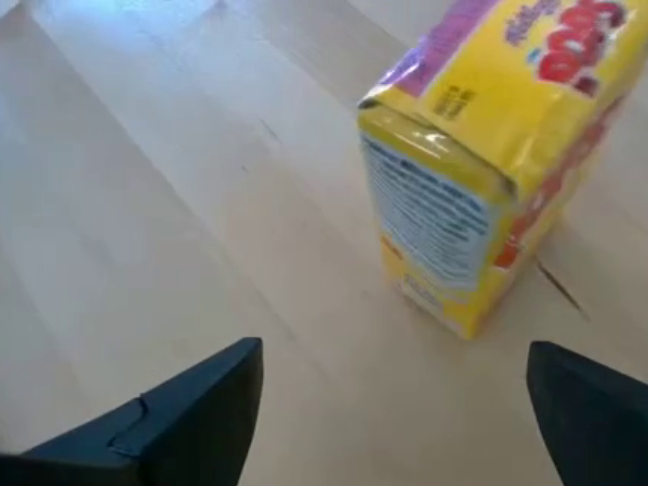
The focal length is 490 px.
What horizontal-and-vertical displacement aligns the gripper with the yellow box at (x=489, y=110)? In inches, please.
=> 0.7 inches to the right; 2.1 inches up
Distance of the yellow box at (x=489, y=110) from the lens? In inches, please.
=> approximately 3.7 inches
